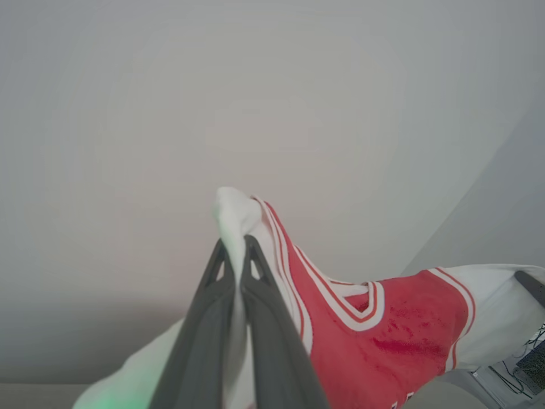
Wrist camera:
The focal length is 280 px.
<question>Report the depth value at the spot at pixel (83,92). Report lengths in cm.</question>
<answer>23.1</answer>
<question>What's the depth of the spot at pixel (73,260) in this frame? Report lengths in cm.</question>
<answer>31.3</answer>
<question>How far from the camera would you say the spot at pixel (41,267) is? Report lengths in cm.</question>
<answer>30.6</answer>
